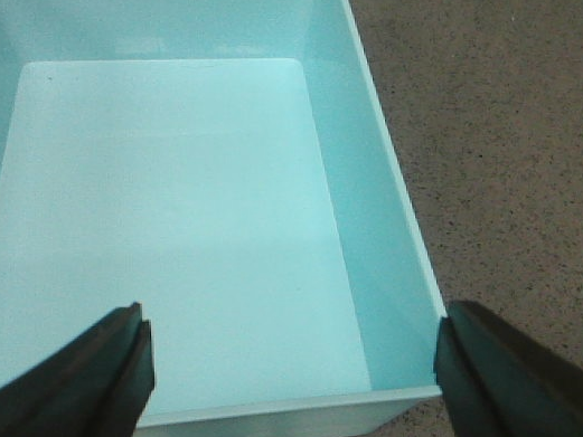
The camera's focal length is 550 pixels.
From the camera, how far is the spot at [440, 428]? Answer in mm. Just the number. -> 298
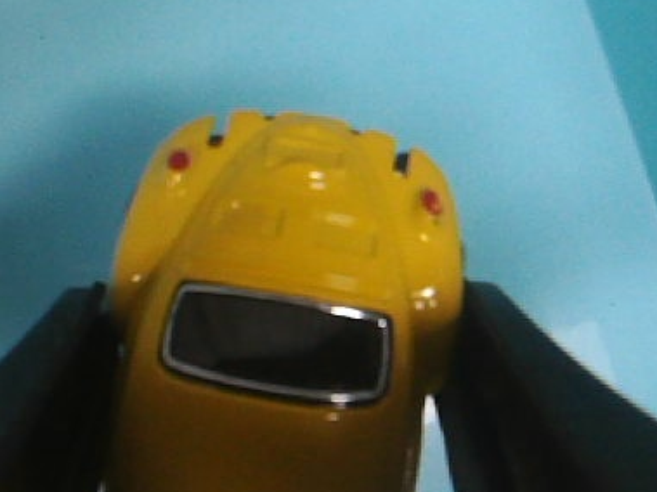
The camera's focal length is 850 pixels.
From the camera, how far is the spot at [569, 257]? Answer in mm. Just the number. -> 213
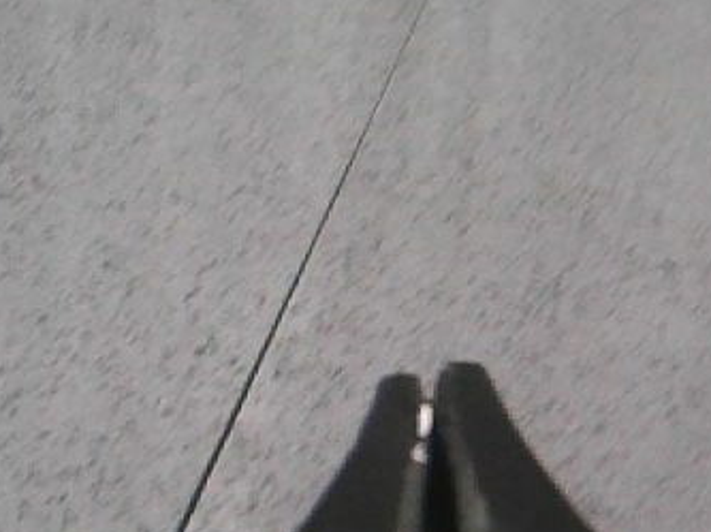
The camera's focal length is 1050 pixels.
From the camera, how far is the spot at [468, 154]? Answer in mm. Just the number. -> 410
